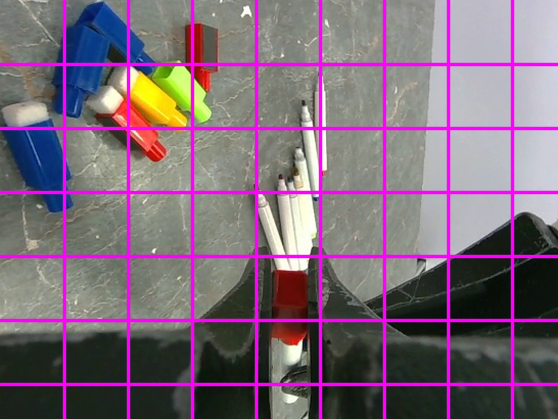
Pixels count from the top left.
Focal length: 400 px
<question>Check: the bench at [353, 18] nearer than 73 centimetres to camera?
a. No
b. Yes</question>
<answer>b. Yes</answer>
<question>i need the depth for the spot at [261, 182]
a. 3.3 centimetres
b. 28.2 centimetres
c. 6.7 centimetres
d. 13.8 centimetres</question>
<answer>b. 28.2 centimetres</answer>
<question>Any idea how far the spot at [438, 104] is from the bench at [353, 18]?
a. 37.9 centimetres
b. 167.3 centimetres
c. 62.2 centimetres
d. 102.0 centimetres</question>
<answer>a. 37.9 centimetres</answer>
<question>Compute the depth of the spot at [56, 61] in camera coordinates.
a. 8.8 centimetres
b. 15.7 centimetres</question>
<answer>b. 15.7 centimetres</answer>
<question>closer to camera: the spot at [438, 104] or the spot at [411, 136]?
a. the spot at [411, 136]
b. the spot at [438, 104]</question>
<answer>a. the spot at [411, 136]</answer>
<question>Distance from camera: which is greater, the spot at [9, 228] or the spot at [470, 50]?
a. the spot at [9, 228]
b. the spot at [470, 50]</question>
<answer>b. the spot at [470, 50]</answer>
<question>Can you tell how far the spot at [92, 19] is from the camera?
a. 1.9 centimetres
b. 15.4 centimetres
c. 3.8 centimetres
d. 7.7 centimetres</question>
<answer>b. 15.4 centimetres</answer>
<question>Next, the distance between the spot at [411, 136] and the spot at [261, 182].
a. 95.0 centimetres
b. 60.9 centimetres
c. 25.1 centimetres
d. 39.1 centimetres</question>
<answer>d. 39.1 centimetres</answer>
